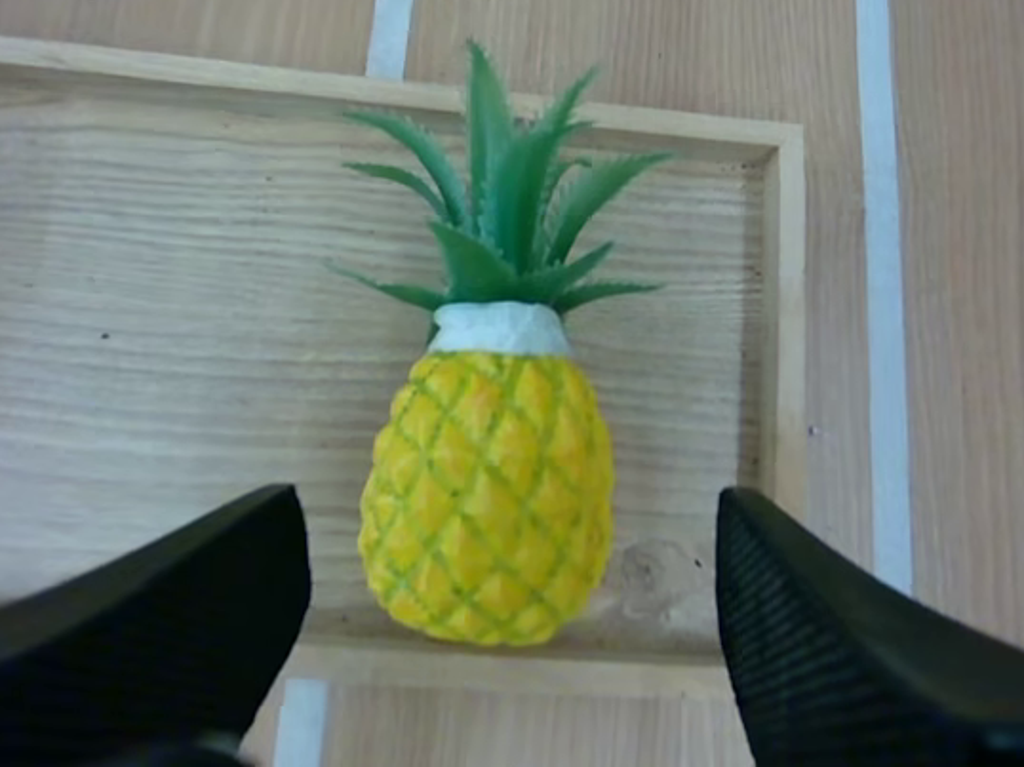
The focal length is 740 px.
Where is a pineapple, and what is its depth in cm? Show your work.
Position in the image: (490, 491)
Opposite edges: (471, 641), (511, 106)
Size in pixels = √((511 - 471)² + (641 - 106)²) = 536 px
Actual size ≈ 11.7 cm
Distance from the camera = focal length · actual size / size in pixels = 740 · 11.7 / 536 = 16.2 cm
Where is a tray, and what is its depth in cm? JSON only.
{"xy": [155, 313], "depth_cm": 20.4}
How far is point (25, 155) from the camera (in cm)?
21.0
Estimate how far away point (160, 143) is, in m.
0.214
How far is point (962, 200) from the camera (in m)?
0.243
